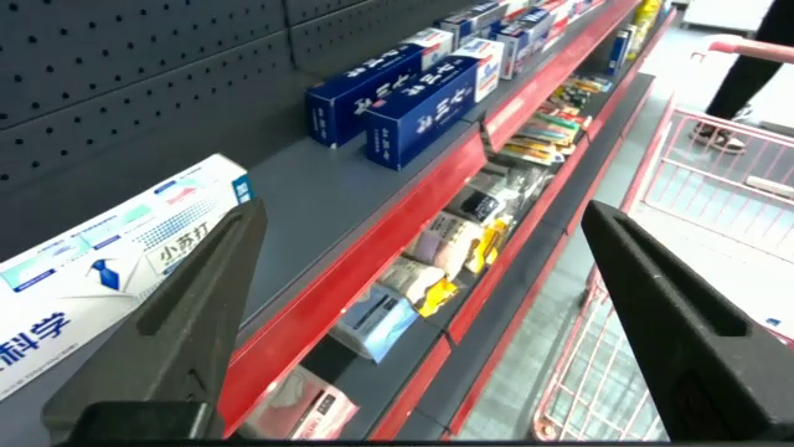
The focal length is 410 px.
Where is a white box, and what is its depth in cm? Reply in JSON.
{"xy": [480, 49], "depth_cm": 47.3}
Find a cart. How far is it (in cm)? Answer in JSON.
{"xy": [710, 198], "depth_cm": 178.2}
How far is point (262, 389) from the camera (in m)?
0.273
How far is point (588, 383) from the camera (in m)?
1.205
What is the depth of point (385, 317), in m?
0.725
